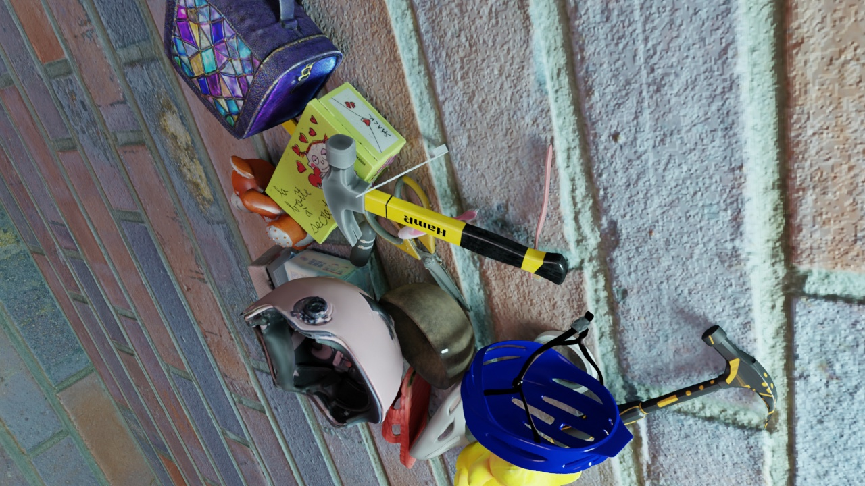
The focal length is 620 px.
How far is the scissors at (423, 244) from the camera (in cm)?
87.4
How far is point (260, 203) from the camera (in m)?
0.951
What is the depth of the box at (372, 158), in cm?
87.4
